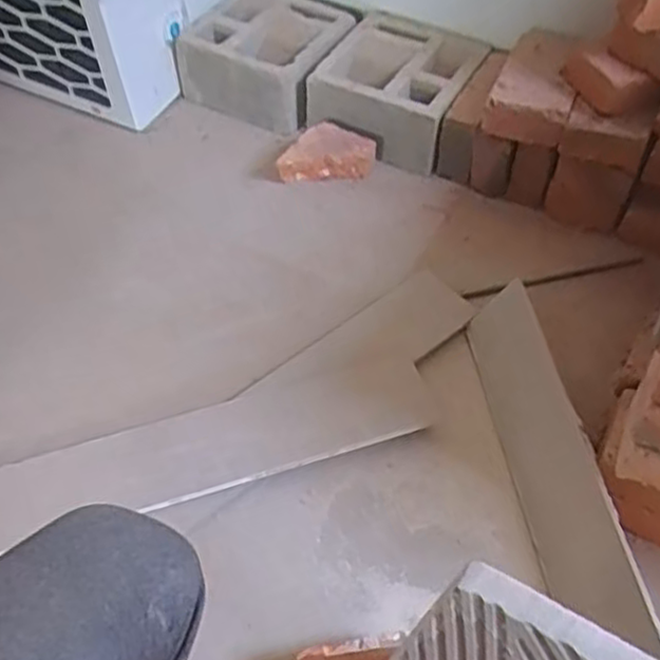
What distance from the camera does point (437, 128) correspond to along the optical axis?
3.312 feet

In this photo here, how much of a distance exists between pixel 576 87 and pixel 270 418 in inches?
21.76

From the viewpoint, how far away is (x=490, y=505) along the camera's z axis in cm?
73.4

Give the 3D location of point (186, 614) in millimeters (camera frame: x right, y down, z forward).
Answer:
(-90, 177, 446)

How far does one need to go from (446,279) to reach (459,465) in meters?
0.255

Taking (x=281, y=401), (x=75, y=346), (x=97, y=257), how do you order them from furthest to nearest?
1. (x=97, y=257)
2. (x=75, y=346)
3. (x=281, y=401)

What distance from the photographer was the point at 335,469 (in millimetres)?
755

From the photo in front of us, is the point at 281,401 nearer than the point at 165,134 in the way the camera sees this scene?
Yes

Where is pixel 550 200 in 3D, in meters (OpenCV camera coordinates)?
(0.299, -0.174, 1.002)

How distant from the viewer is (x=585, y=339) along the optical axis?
2.837 feet

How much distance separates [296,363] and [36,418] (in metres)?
0.343

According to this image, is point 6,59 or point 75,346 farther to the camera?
point 6,59

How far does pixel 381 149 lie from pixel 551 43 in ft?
0.872

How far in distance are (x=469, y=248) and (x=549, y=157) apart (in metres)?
0.152

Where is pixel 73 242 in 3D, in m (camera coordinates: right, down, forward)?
(-0.381, -0.129, 1.096)

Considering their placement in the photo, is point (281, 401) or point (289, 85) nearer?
point (281, 401)

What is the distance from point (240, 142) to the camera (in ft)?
3.636

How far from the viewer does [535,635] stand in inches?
11.40

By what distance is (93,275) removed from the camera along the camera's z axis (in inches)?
41.24

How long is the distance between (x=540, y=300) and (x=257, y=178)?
43.2 centimetres

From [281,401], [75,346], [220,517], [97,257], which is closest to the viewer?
[220,517]

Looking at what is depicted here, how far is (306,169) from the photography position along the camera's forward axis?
102.9cm

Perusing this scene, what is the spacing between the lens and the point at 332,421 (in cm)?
77.4
